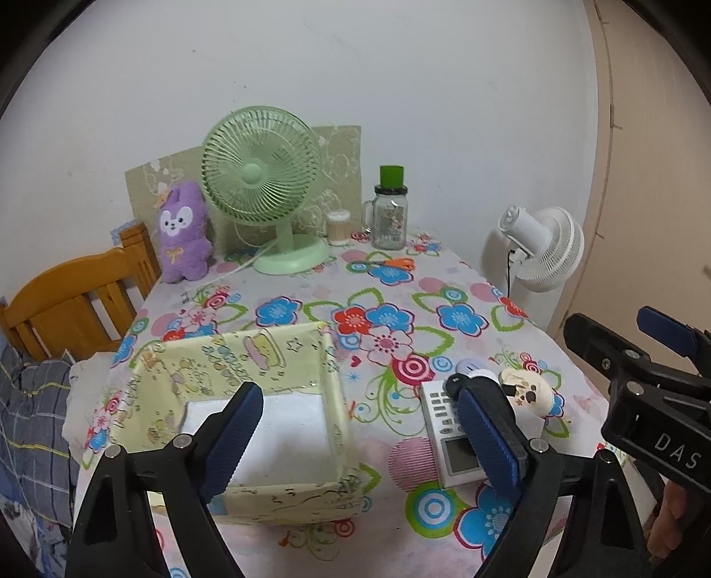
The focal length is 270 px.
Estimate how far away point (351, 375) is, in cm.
32.1
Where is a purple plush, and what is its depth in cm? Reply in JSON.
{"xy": [182, 231], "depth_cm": 47.6}
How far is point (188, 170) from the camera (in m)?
0.48
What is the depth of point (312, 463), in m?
0.22
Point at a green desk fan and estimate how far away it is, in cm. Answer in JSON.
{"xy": [262, 187], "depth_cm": 38.3}
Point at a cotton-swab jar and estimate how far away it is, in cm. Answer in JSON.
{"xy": [339, 228], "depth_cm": 60.8}
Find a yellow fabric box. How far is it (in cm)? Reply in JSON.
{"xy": [249, 360], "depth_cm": 25.0}
